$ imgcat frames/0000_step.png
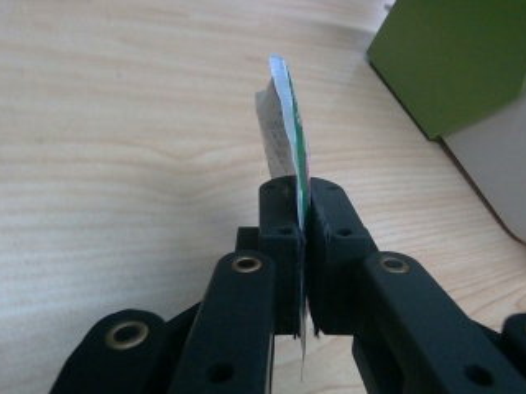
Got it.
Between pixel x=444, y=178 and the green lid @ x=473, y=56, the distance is 8.7 cm.
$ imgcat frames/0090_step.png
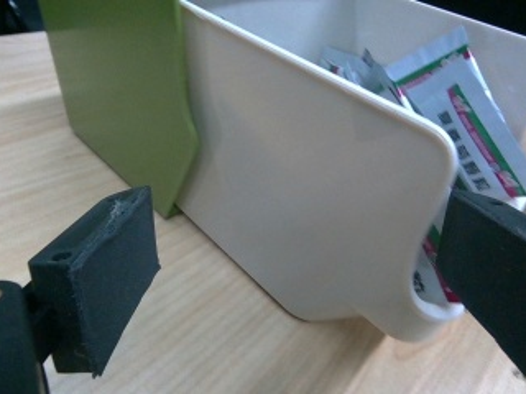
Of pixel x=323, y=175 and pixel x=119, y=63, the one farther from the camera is pixel x=119, y=63.
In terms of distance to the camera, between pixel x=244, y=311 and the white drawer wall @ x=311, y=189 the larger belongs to pixel x=244, y=311.
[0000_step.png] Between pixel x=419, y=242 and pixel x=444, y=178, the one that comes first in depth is pixel x=419, y=242.
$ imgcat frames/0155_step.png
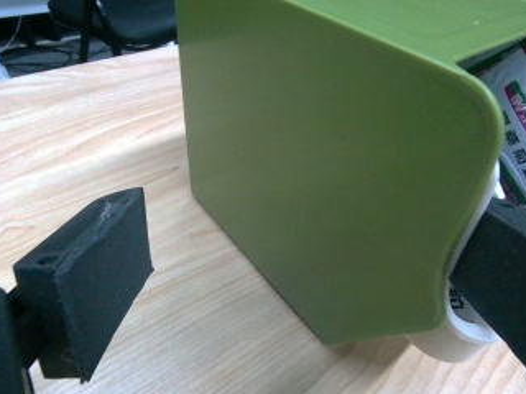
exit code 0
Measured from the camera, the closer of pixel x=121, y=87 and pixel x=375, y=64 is pixel x=375, y=64.
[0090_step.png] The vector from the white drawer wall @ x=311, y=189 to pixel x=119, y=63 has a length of 11.3 cm.
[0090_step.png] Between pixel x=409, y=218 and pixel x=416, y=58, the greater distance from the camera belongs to pixel x=416, y=58.
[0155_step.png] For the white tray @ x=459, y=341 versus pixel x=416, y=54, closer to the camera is pixel x=416, y=54.
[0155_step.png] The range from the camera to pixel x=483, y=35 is 9.0 cm.
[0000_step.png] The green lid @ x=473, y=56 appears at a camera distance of 24.8 cm.
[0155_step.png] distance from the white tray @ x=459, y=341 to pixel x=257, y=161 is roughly 9.1 cm
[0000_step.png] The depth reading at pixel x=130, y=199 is 16.5 cm.
